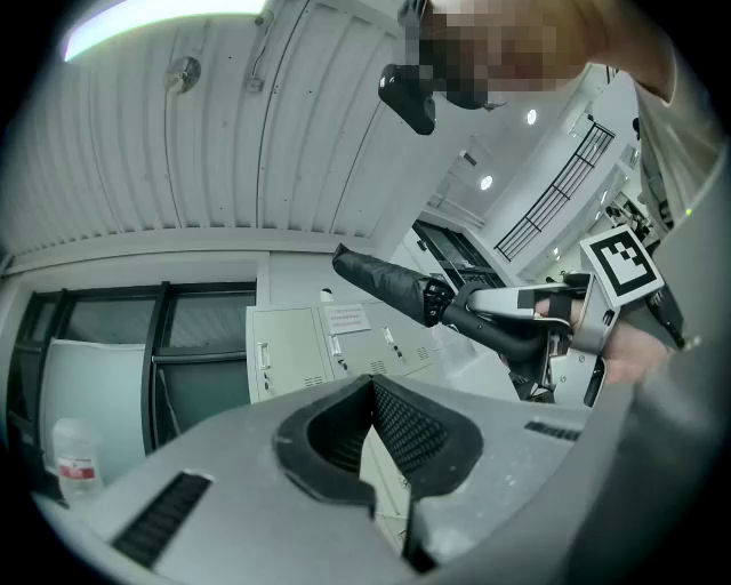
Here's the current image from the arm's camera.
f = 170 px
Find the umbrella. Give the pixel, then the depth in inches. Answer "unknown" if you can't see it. (387, 280), 9.8 inches
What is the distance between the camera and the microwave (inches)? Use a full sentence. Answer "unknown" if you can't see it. unknown
